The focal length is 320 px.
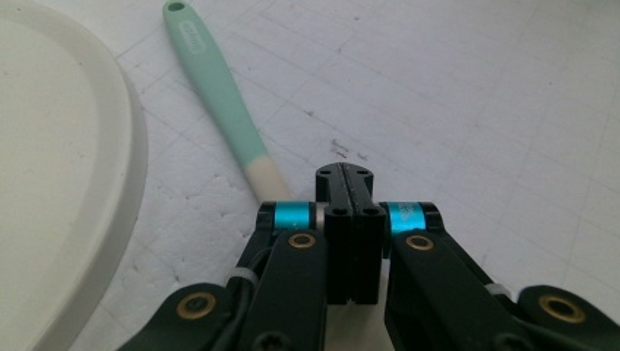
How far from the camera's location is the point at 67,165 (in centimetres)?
10.7

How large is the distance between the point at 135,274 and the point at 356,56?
128mm

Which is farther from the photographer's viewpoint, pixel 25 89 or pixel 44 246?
pixel 25 89

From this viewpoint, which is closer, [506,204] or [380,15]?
[506,204]

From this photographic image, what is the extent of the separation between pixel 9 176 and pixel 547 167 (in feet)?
0.639

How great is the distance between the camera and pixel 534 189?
0.119 m

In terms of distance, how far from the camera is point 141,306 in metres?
0.096

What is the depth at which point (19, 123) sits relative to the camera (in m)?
0.115

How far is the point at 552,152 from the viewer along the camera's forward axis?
128 millimetres

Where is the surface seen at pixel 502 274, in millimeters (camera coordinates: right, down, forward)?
(63, 32, 103)

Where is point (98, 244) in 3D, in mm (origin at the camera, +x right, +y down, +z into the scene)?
(-63, 21, 94)

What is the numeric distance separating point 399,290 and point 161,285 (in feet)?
0.240

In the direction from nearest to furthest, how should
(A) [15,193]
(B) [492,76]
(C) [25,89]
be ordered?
(A) [15,193] → (C) [25,89] → (B) [492,76]

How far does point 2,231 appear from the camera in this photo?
3.77 inches

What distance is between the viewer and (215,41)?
0.153 meters

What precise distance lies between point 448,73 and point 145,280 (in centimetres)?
14.9

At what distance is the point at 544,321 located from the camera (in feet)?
0.174
